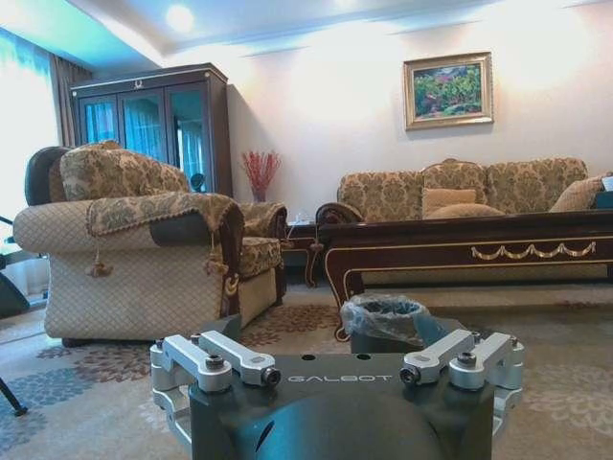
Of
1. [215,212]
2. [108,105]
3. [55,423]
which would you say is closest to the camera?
[55,423]

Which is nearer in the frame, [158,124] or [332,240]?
[332,240]

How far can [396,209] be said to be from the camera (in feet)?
10.975

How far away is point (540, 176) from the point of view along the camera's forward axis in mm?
3127

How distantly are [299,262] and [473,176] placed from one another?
172.2cm

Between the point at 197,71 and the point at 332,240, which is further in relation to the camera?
the point at 197,71

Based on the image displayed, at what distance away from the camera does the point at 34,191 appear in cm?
167.5

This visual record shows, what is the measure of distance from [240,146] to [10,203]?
2.146 m

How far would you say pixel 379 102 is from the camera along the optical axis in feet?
12.077

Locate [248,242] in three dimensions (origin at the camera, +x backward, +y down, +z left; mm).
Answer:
(-1858, 31, 301)

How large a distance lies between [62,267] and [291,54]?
304.1 centimetres

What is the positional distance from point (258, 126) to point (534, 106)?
263.3cm

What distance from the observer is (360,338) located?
105.4 centimetres

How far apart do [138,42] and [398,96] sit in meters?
2.622

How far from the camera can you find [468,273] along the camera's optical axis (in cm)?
260.6

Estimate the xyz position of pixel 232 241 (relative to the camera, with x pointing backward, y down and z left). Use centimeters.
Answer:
(-166.1, 1.9, 34.1)

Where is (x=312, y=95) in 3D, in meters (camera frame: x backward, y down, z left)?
(-3.800, -1.426, -0.027)

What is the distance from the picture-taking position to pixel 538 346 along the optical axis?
4.747ft

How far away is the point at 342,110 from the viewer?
147.61 inches

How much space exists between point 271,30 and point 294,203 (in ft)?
5.891

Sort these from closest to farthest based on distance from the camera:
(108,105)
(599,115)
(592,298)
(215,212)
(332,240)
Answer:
(215,212)
(332,240)
(592,298)
(599,115)
(108,105)

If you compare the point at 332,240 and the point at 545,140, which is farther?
the point at 545,140

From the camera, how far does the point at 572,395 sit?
1.059 meters
